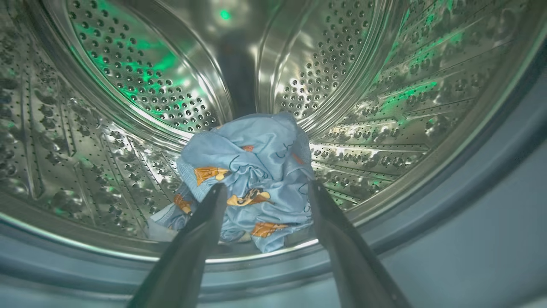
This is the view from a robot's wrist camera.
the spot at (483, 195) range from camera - 12.0 cm
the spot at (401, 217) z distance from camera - 16.3 cm
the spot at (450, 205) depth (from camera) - 13.7 cm
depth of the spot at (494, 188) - 11.6 cm
